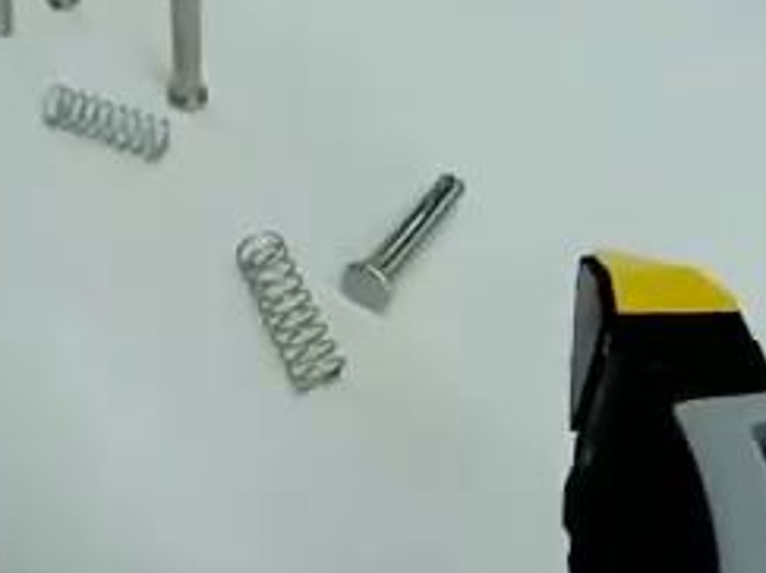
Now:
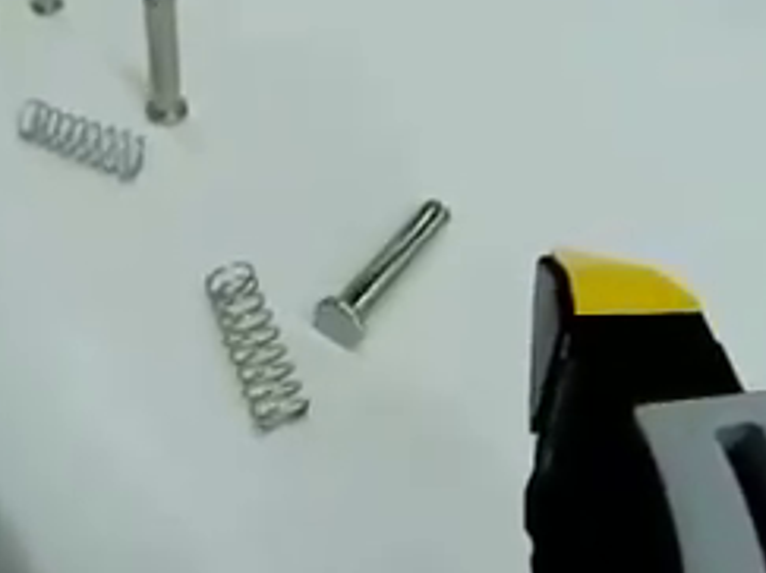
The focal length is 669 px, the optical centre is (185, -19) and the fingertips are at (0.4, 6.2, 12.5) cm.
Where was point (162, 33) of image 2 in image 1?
[186, 19]
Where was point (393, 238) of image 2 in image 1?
[415, 209]
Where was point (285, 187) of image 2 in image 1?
[305, 164]
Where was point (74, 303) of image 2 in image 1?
[104, 277]
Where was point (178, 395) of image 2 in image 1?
[211, 360]
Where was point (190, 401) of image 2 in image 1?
[215, 372]
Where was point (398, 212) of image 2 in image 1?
[417, 187]
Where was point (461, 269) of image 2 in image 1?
[477, 238]
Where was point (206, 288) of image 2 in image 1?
[236, 257]
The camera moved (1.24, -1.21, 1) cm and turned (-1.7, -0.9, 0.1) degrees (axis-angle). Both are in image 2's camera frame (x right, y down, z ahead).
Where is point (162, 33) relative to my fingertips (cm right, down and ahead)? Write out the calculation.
Same point in image 1: (186, 19)
Lens distortion: small
Without the rotation = (186, 19) rotated by (1.7, 0.9, -0.1) degrees = (197, -1)
Disparity in x = 197 - 162 = 35 px
Pixels from centre = 197 - 185 = 12 px
Depth = (focal length * move right - pixels from centre * move ahead) / disparity = (669 * 1.24 - 12 * 1) / 35 = (829.56 - 12) / 35 = 817.56 / 35 = 23.4 cm
Right of the camera = (x - centre x) * depth / focal length = (162 - 185) * 23.4 / 669 = -0.8 cm
Down from the camera = (y - centre y) * depth / focal length = (33 - (-19)) * 23.4 / 669 = 1.8 cm
Offset = (right, down, depth) - fingertips = (-0.8, 1.8, 23.4) - (0.4, 6.2, 12.5) = (-1.2, -4.4, 10.9) cm
Between the fingers? no
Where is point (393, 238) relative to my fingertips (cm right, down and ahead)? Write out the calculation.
Same point in image 1: (415, 209)
Lens distortion: large, but it mostly cancels out here
Without the rotation = (415, 209) rotated by (1.7, 0.9, -0.1) degrees = (425, 188)
Disparity in y = 188 - 238 = -50 px
Pixels from centre = 188 - (-19) = 207 px
Depth = (focal length * move down - pixels from centre * move ahead) / disparity = (669 * (-1.21) - 207 * 1) / (-50) = (-809.49 - 207) / (-50) = -1016.49 / (-50) = 20.3 cm
Right of the camera ~ 6.9 cm
Down from the camera ~ 8.6 cm
Offset = (right, down, depth) - fingertips = (6.9, 8.6, 20.3) - (0.4, 6.2, 12.5) = (6.5, 2.4, 7.8) cm
Between the fingers? no
